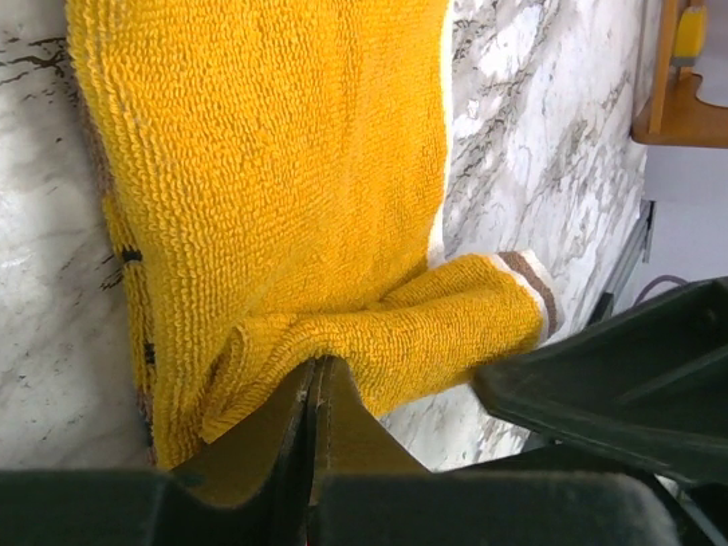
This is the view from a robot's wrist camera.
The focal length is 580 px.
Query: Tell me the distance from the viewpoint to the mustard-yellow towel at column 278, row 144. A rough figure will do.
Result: 12 centimeters
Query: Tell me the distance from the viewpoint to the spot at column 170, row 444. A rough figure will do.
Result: 12 centimeters
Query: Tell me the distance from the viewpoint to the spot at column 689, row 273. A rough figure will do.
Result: 79 centimeters
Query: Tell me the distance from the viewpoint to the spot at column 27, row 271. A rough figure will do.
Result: 10 centimeters
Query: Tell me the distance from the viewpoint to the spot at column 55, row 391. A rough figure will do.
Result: 10 centimeters
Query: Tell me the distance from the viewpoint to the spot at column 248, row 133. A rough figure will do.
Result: 11 centimeters
